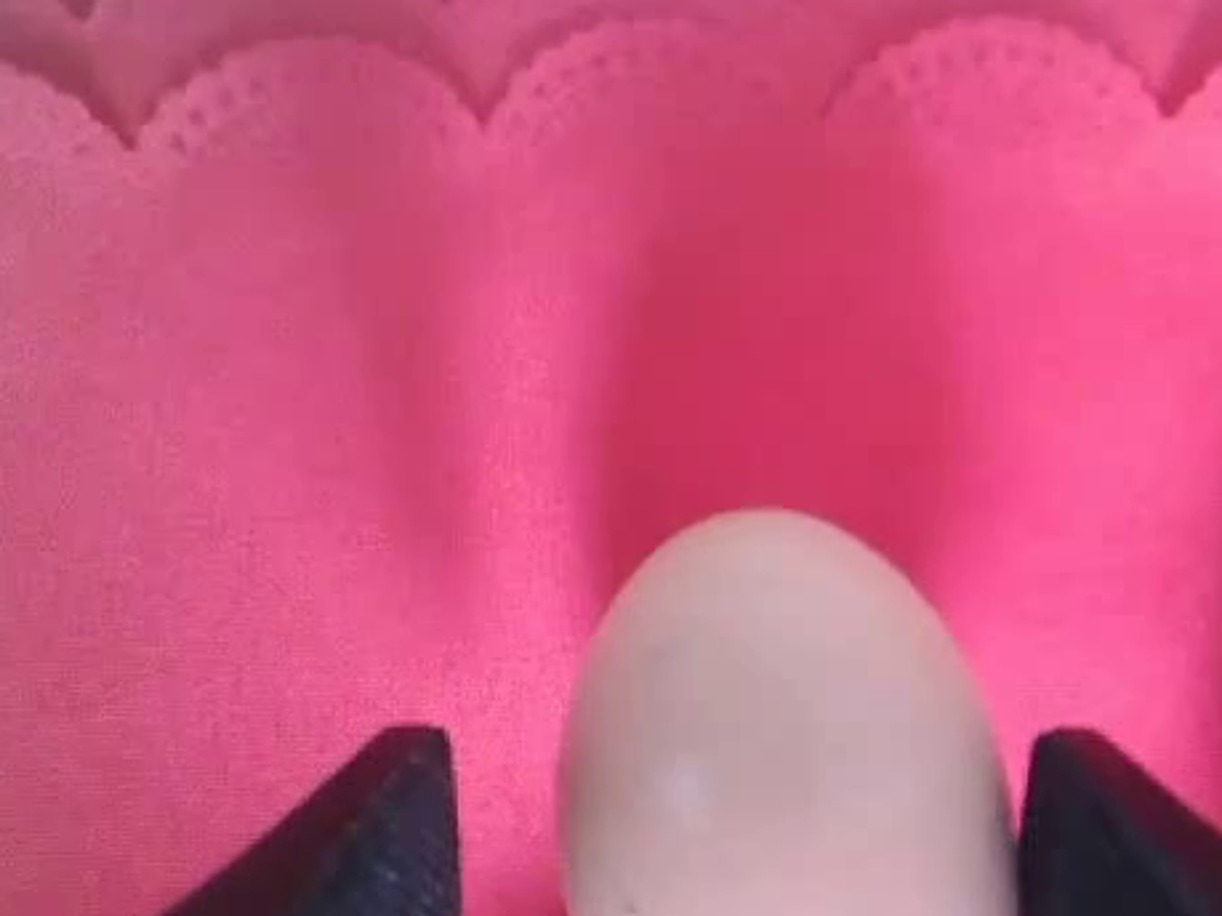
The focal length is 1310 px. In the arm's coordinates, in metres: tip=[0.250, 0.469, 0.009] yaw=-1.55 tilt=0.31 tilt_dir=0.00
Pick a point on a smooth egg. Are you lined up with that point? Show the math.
Smooth egg: at (784, 826)
Going straight down, the gripper lands at: (752, 825)
Error right in the image ≈ 0.001 m
Error up in the image ≈ 0.005 m
Image right, in the arm's axes = (cos(yaw), sin(yaw)) = (cos(-1.55), sin(-1.55)) = (0.021, -1.000)
Image up, in the arm's axes = (-sin(yaw), cos(yaw)) = (1.000, 0.021)
Move = error right * image right + error up * image up = 0.001 * (0.021, -1.000) + 0.005 * (1.000, 0.021) = (0.005, -0.001) m
Target = tip + move = (0.250, 0.469) + (0.005, -0.001) = (0.255, 0.468) m
Length of the move = sqrt(0.005^2 + (-0.001)^2) = 0.005 m
Lined up (within 0.02 m)? 0.005 < 0.02, so yes
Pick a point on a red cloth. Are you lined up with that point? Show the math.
Red cloth: at (973, 217)
Going straight down, the gripper lands at: (752, 825)
Error right in the image ≈ 0.023 m
Error up in the image ≈ 0.059 m
Image right, in the arm's axes = (cos(yaw), sin(yaw)) = (cos(-1.55), sin(-1.55)) = (0.021, -1.000)
Image up, in the arm's axes = (-sin(yaw), cos(yaw)) = (1.000, 0.021)
Move = error right * image right + error up * image up = 0.023 * (0.021, -1.000) + 0.059 * (1.000, 0.021) = (0.059, -0.022) m
Target = tip + move = (0.250, 0.469) + (0.059, -0.022) = (0.309, 0.447) m
Length of the move = sqrt(0.059^2 + (-0.022)^2) = 0.063 m
Lined up (within 0.02 m)? 0.063 >= 0.02, so no
